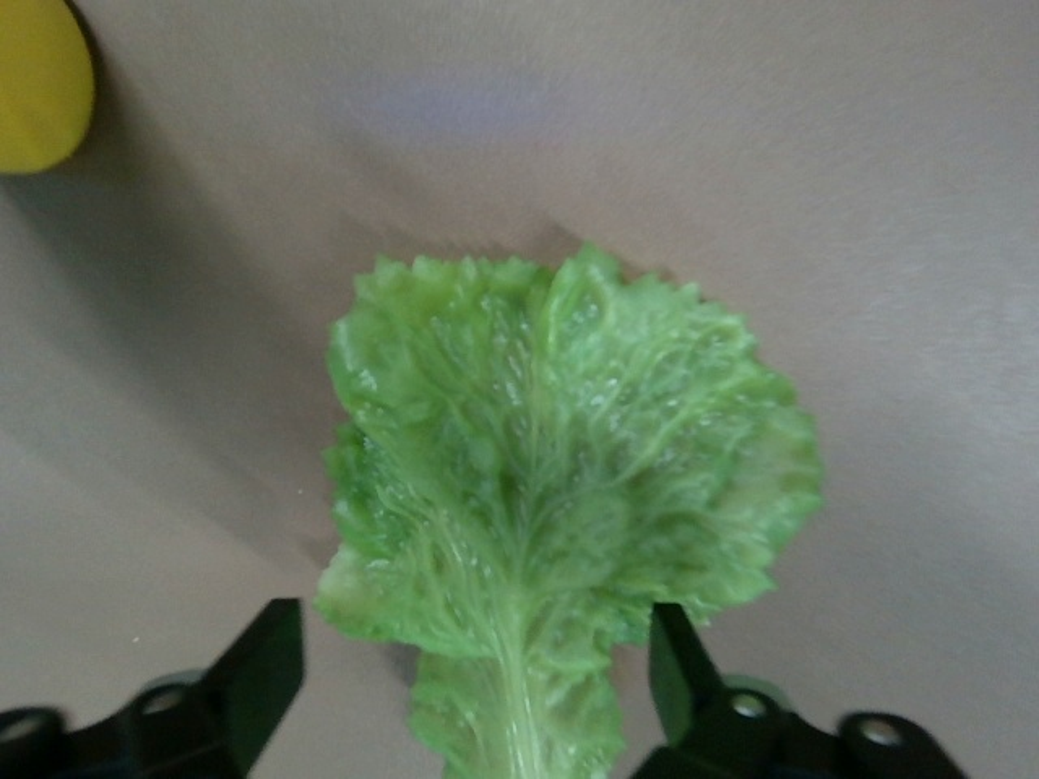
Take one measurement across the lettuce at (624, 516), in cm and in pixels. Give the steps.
Actual size ≈ 11.7 cm
Endpoints: (334, 503), (801, 524)
Size in pixels = √((801 - 334)² + (524 - 503)²) = 467 px
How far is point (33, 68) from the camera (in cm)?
13.1
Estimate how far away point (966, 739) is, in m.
0.168
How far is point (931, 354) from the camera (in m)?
0.139
